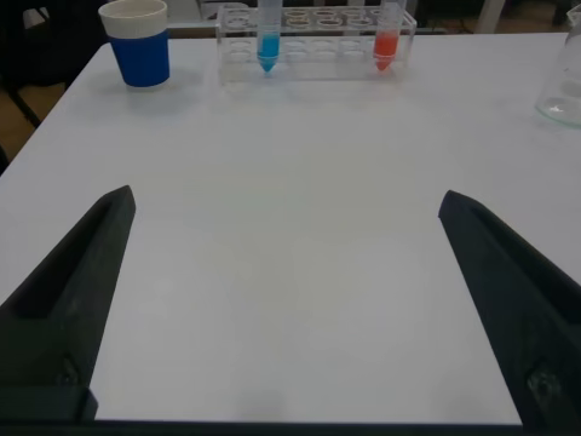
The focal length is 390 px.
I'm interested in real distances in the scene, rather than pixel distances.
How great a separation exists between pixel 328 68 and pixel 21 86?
1.106m

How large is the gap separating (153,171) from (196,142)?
61mm

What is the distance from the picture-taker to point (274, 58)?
493 millimetres

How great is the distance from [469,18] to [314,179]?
3288mm

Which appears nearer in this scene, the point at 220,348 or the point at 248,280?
the point at 220,348

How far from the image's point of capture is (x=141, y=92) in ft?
1.551

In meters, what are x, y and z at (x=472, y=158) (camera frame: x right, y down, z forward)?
(0.177, -0.059, 0.399)

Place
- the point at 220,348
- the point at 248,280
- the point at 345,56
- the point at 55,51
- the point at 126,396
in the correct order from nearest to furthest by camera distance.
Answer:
the point at 126,396
the point at 220,348
the point at 248,280
the point at 345,56
the point at 55,51

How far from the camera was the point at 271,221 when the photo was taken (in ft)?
1.052

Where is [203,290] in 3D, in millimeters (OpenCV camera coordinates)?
(-60, 50, 269)

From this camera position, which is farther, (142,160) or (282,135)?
(282,135)

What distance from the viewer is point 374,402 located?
0.732 ft

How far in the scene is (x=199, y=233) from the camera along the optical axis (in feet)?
1.007

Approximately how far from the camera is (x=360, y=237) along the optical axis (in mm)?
313

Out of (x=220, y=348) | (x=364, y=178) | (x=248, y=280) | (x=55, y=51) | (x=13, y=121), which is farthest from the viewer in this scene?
(x=13, y=121)

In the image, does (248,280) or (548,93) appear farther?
(548,93)

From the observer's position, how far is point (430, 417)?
0.721 feet

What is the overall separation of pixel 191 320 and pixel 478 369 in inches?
6.98

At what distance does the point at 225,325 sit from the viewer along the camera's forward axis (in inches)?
9.86

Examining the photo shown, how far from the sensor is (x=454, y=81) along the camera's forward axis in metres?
0.521

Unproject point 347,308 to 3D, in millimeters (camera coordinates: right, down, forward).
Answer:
(38, 60, 266)

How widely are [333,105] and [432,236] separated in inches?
8.45

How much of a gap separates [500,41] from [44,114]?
187.0cm
